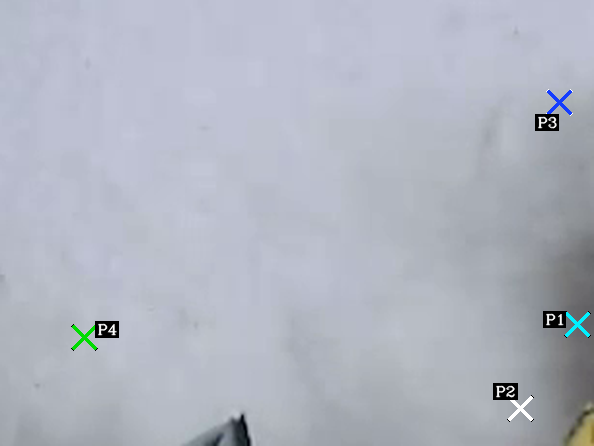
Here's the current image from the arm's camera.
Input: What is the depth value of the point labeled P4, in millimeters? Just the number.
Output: 203
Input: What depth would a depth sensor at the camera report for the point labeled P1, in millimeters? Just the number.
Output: 187
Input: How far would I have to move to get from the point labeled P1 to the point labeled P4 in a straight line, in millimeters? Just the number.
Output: 111
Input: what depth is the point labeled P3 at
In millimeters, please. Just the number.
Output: 217
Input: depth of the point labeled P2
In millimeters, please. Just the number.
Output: 179
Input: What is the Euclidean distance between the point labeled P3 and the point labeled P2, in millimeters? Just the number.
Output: 80
